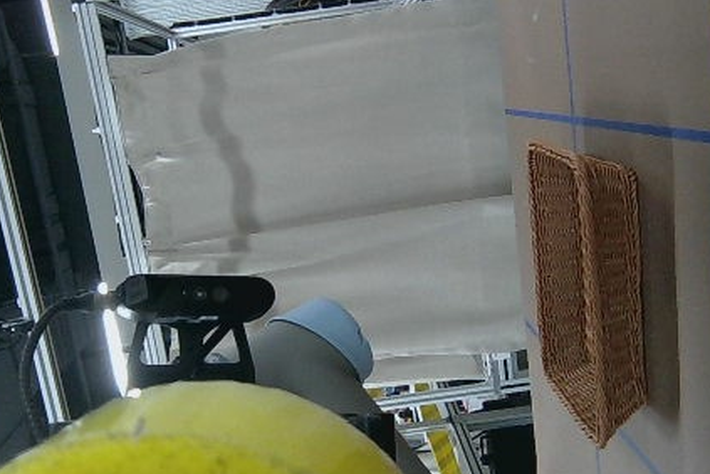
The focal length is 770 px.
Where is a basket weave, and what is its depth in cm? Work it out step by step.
Pixel: (583, 199)
Edge pixels: (581, 157), (600, 445)
Apparent size = √((600 − 581)² + (445 − 157)²) = 289 px
True size ≈ 32.2 cm
Depth = focal length × true size ÷ apparent size = 770 × 32.2 ÷ 289 = 85.8 cm
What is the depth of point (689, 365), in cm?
76.3
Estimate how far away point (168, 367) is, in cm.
44.1
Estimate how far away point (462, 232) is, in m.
1.964
